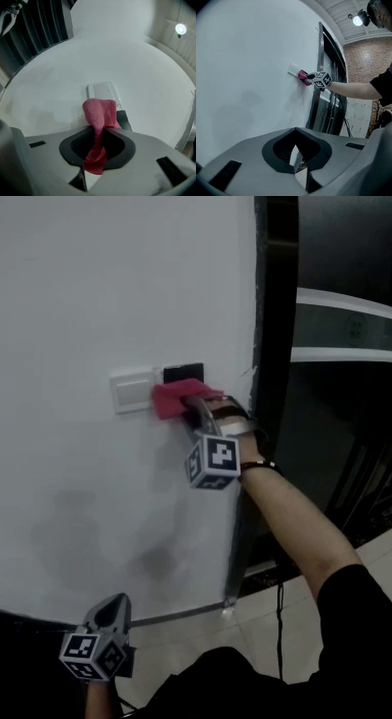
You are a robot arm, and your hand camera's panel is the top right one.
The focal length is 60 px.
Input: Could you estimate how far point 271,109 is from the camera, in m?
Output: 0.330 m
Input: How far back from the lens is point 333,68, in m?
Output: 1.225 m
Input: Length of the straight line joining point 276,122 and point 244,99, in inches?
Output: 9.1 in
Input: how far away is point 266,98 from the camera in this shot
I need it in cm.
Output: 31.0 cm
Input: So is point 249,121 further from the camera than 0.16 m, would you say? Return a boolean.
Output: true
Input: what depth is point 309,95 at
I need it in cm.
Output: 50.5 cm
